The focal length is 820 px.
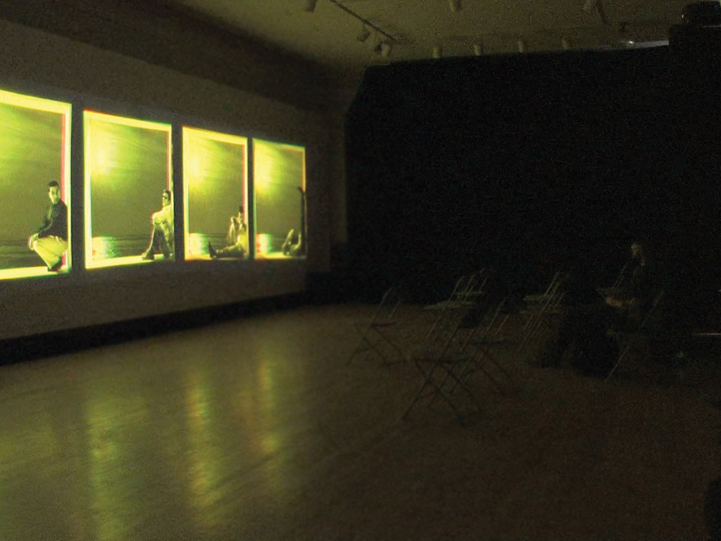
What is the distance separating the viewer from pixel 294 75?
42.1ft

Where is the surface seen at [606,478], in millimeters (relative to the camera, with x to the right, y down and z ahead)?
(1202, 1015, 4002)

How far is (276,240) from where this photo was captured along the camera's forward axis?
1232cm

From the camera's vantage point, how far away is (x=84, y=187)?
330 inches

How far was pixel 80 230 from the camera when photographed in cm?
836

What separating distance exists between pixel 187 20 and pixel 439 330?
483 cm

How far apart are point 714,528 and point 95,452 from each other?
3.14 meters

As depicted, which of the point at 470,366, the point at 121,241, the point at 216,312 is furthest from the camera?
the point at 216,312

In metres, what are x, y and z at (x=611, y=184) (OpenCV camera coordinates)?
(3.71, -1.27, 12.10)

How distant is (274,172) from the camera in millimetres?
12207

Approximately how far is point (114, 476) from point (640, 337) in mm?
5375

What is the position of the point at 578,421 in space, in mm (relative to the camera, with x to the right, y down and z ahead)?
(1400, 964, 5246)

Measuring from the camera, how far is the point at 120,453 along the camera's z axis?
4.50 metres

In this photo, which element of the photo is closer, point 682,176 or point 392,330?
point 682,176

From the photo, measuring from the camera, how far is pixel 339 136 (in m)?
14.0

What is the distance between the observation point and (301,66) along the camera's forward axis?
13.1m

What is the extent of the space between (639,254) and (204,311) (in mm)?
5802

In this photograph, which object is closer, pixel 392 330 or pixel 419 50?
pixel 392 330

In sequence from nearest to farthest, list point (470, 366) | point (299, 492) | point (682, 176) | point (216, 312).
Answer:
1. point (682, 176)
2. point (299, 492)
3. point (470, 366)
4. point (216, 312)

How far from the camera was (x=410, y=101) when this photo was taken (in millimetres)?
13333

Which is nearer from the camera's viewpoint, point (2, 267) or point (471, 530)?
point (471, 530)

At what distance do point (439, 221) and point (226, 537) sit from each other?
34.3 feet

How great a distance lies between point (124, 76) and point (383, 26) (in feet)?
11.0
